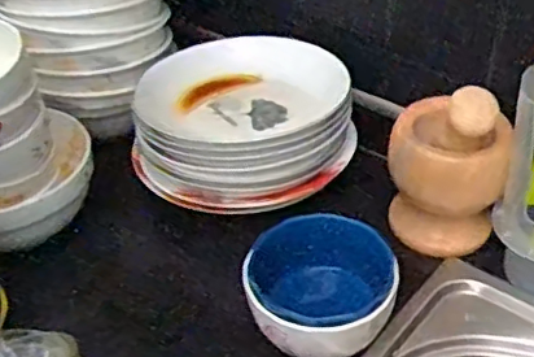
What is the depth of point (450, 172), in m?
0.586
